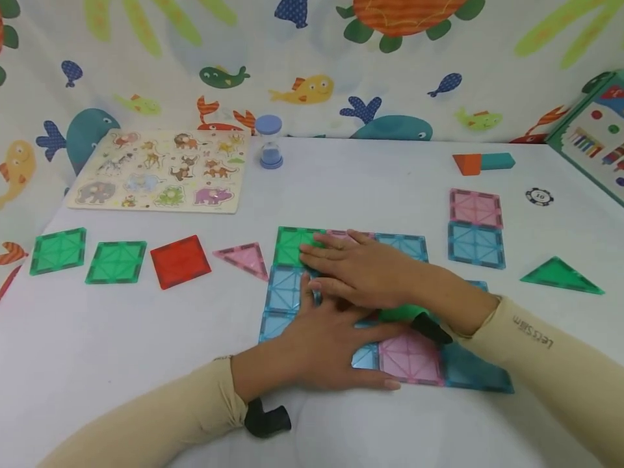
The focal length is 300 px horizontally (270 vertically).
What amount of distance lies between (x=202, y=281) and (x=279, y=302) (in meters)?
0.116

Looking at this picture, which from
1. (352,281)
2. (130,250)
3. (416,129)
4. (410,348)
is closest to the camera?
(352,281)

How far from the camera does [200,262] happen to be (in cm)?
44.2

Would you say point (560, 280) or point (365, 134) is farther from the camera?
point (365, 134)

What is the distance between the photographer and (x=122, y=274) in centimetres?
42.6

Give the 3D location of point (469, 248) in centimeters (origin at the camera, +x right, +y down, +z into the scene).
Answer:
(23.4, 2.4, 48.1)

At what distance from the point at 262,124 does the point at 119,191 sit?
28.6 centimetres

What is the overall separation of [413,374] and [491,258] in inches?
8.83

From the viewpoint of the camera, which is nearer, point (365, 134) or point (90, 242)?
point (90, 242)

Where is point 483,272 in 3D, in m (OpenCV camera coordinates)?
(0.243, 0.060, 0.460)

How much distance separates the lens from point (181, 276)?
42.6 cm

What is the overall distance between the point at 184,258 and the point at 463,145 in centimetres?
55.2

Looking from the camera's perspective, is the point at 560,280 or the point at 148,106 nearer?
the point at 560,280

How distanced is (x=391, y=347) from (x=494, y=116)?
1.536 ft

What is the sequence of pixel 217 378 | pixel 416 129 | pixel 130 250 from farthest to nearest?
pixel 416 129
pixel 130 250
pixel 217 378

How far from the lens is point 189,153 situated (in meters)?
0.564

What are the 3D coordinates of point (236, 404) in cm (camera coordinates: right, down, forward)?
(-7.1, 17.9, 28.1)

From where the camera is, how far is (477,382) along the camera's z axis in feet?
1.241

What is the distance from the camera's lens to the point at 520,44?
45.5 cm

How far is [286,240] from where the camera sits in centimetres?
47.4

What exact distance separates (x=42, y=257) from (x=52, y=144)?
8.65 inches

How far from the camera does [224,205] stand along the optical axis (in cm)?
50.1

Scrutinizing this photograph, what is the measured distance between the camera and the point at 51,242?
44.7 centimetres
